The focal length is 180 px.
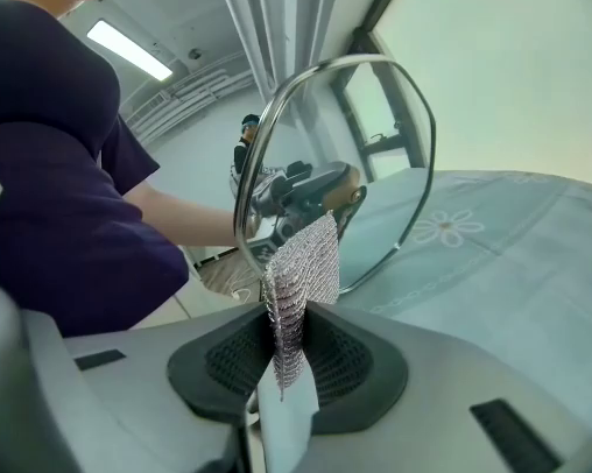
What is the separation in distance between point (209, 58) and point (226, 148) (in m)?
1.594

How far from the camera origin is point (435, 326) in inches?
6.49

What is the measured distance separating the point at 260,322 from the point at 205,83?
3569 mm

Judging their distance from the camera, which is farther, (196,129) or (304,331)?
(196,129)

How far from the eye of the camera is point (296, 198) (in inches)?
9.57

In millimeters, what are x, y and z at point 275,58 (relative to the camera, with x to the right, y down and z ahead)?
(-169, -1609, 1115)

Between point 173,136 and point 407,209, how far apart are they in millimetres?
3852

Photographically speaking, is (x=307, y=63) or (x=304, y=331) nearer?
(x=304, y=331)

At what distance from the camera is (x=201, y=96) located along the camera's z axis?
2.129 meters

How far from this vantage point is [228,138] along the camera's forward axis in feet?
8.902

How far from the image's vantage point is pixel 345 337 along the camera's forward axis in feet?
0.233

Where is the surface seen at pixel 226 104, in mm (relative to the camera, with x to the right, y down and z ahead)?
(-1235, -2342, 2461)

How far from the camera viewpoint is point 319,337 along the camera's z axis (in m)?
0.088

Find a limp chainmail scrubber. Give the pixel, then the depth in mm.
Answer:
(301, 263), 96 mm

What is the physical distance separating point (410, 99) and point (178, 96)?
3368mm

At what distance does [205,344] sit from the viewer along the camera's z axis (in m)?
0.058

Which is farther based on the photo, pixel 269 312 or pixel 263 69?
pixel 263 69

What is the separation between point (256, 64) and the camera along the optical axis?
3.626 ft
